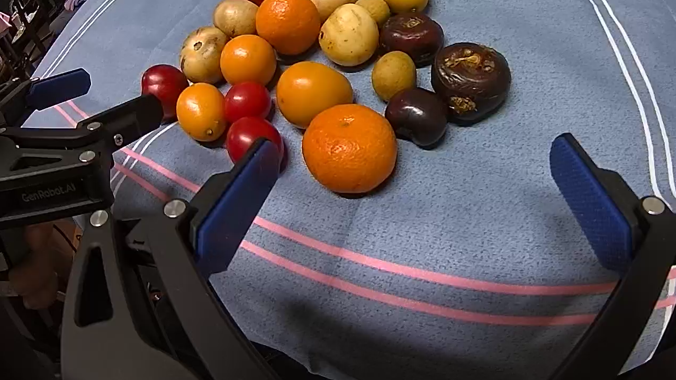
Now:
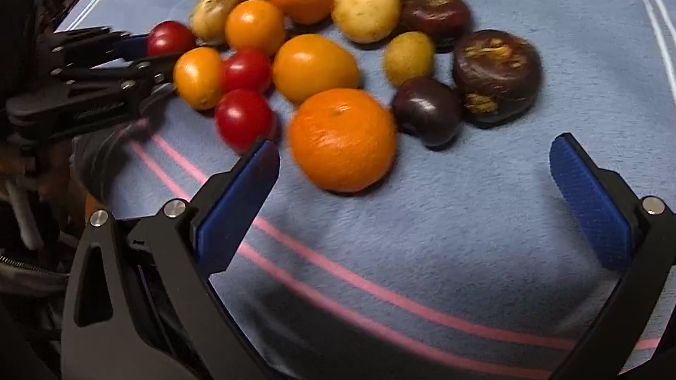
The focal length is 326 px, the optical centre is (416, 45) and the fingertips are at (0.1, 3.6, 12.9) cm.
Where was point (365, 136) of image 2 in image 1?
[374, 140]
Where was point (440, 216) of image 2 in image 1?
[445, 199]
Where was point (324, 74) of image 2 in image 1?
[324, 95]
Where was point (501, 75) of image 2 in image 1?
[476, 79]
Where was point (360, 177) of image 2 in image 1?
[372, 177]
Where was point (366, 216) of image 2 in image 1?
[382, 210]
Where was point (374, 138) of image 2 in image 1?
[381, 141]
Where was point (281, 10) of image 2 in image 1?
[270, 43]
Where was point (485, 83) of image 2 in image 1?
[464, 86]
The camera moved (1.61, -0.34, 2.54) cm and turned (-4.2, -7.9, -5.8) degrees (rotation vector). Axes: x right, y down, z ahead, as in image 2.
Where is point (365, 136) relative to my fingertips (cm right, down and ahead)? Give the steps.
Match in image 1: (374, 140)
Lens distortion: small
With the camera's turn undone = (374, 140) rotated by (4.2, 7.9, 5.8) degrees = (412, 111)
Shift in x = 412 - 365 = 47 px
Pixels from centre = 412 - 416 = -4 px
Depth = (focal length × move right - pixels from centre × move ahead) / shift = (326 × 1.61 - (-4) × 2.54) / 47 = (524.86 - (-10.16)) / 47 = 535.02 / 47 = 11.4 cm
Right of the camera = (x - centre x) × depth / focal length = (365 - 416) × 11.4 / 326 = -1.8 cm
Down from the camera = (y - centre y) × depth / focal length = (136 - 45) × 11.4 / 326 = 3.2 cm
From the fingertips = (right, down, depth) - fingertips = (-1.8, 3.2, 11.4) - (0.1, 3.6, 12.9) = (-1.9, -0.4, -1.5) cm
Between the fingers? yes
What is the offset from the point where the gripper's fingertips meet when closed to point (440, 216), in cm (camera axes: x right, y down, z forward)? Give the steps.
Match in image 1: (445, 199)
Lens distortion: noticeable, but triangulation still works here
With the camera's turn undone = (445, 199) rotated by (4.2, 7.9, 5.8) degrees = (475, 178)
Shift in y = 178 - 216 = -38 px
Pixels from centre = 178 - 45 = 133 px
Depth = (focal length × move down - pixels from centre × move ahead) / shift = (326 × (-0.34) - 133 × 2.54) / (-38) = (-110.84 - 337.82) / (-38) = -448.66 / (-38) = 11.8 cm
Right of the camera ≈ 1.0 cm
Down from the camera ≈ 6.9 cm
From the fingertips = (right, down, depth) - fingertips = (1.0, 6.9, 11.8) - (0.1, 3.6, 12.9) = (0.9, 3.3, -1.1) cm
Between the fingers? no
